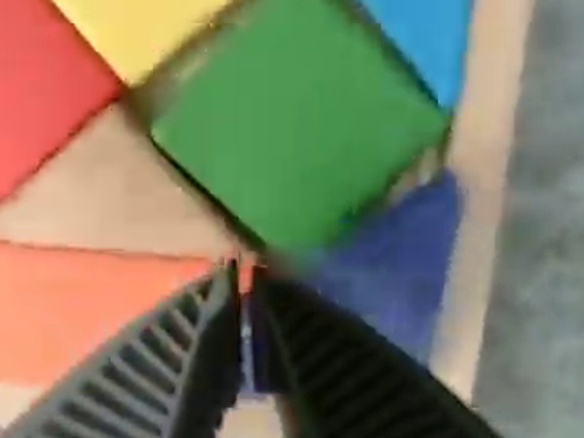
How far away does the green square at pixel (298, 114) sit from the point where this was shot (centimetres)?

12.6

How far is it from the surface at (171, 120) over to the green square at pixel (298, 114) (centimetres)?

2.0

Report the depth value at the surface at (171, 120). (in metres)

0.127

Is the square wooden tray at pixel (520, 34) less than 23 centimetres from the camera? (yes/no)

yes

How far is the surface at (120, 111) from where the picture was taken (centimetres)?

12.8

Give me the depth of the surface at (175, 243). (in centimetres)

13.4

